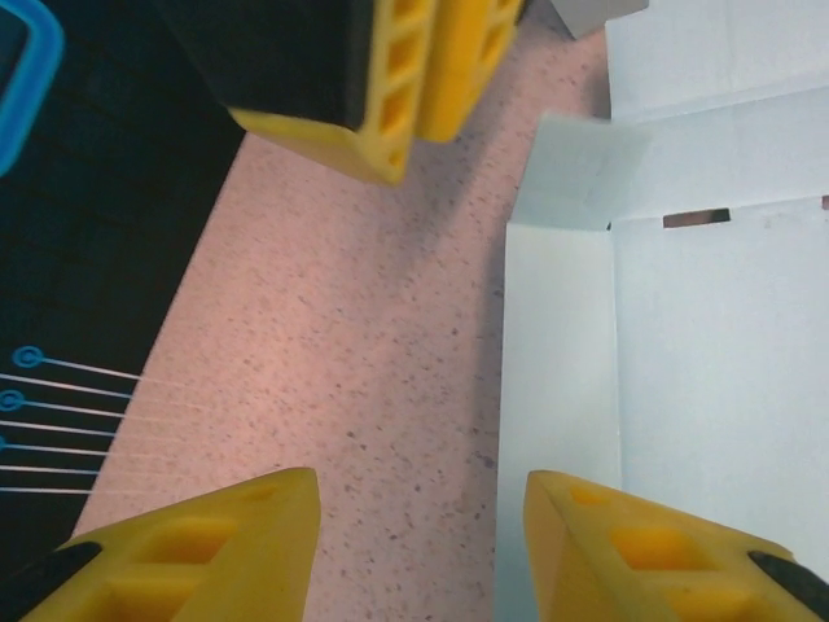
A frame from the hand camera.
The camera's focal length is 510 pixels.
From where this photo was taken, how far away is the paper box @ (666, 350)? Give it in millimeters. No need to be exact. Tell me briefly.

It's 179 mm away.

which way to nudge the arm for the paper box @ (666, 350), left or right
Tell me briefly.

Right for the paper box @ (666, 350).

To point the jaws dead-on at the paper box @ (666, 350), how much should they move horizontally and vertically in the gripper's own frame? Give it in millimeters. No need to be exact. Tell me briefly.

The gripper should go 87 mm right and 22 mm down.

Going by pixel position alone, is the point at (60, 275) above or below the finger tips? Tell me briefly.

The point at (60, 275) appears above the finger tips in the photo.

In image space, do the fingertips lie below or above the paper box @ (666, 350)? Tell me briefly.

The fingertips appear below the paper box @ (666, 350) in the camera image.

